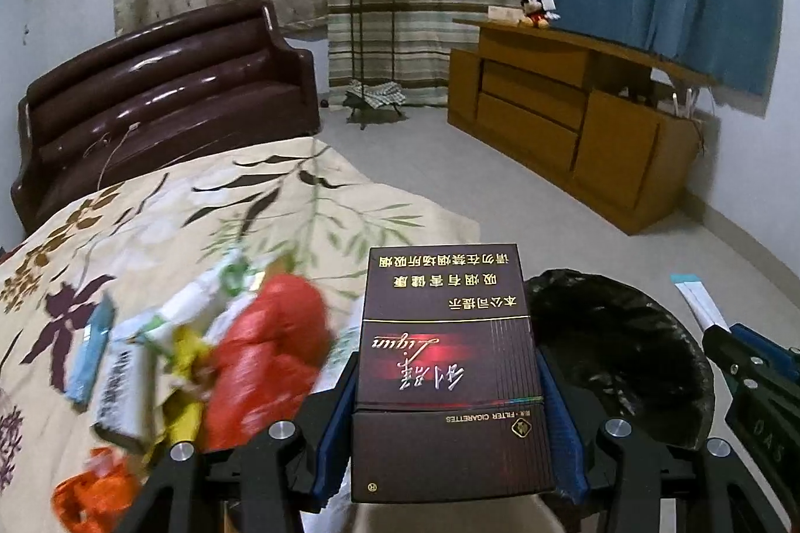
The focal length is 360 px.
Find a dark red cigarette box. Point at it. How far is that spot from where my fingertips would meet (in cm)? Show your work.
Where the fingertips would meet: pixel (448, 364), depth ≈ 13.1 cm
Dark red cigarette box: pixel (448, 419), depth ≈ 9.3 cm
Ahead = object depth - fingertip depth = 9.3 - 13.1 = -3.8 cm
Right of the fingertips ≈ 0.0 cm
Down from the fingertips ≈ 0.6 cm
Straight-line distance = √(ahead² + right² + down²) = √((-3.8)² + 0.0² + 0.6²) = 3.8 cm
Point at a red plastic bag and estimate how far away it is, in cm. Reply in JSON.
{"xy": [269, 358], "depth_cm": 13.4}
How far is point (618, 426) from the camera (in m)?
0.074
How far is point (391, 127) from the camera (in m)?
2.063
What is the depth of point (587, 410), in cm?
8.4
